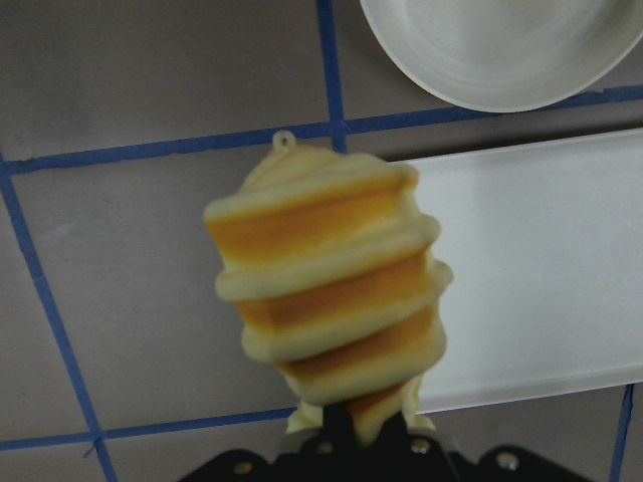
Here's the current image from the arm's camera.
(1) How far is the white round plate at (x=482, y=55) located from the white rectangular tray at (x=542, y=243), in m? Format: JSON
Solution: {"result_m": 0.151}
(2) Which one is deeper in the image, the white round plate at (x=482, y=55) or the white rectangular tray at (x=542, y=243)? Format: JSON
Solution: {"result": "white rectangular tray"}
